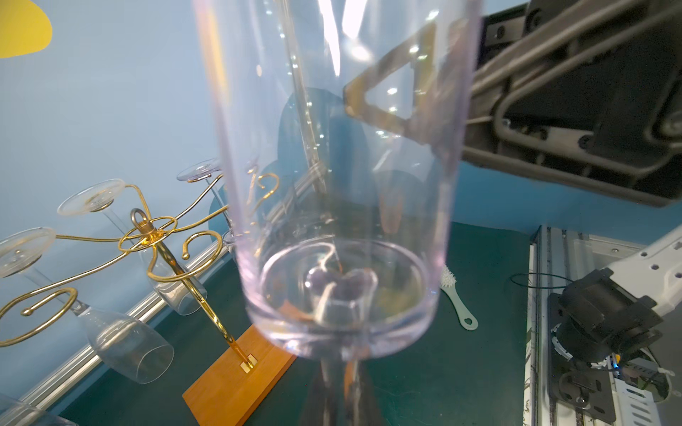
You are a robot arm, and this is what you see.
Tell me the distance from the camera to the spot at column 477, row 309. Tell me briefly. 18.5 inches, roughly.
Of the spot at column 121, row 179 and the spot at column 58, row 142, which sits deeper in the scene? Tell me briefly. The spot at column 121, row 179.
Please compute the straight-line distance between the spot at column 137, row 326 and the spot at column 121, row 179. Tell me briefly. Roughly 11.7 inches in a straight line.
